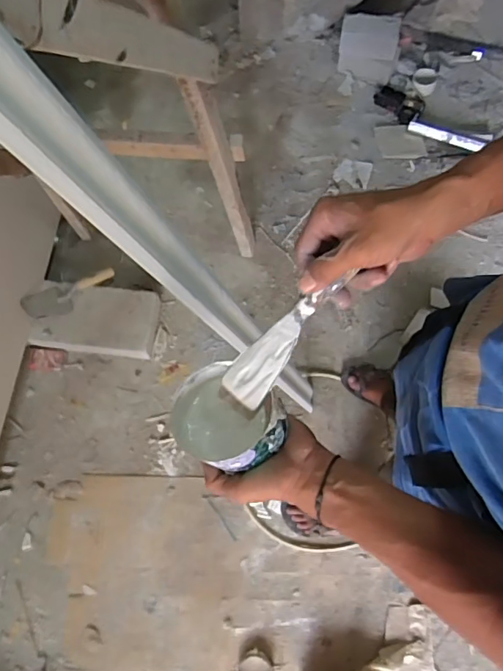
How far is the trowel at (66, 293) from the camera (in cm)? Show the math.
Opposite edges: (21, 307), (114, 276)
Real size ≈ 30.9 cm
Size in pixels = √((114 − 21)² + (307 − 276)²) = 98 px
Focal length ≈ 490 px
Depth = focal length × real size ÷ size in pixels = 490 × 30.9 ÷ 98 = 154.5 cm
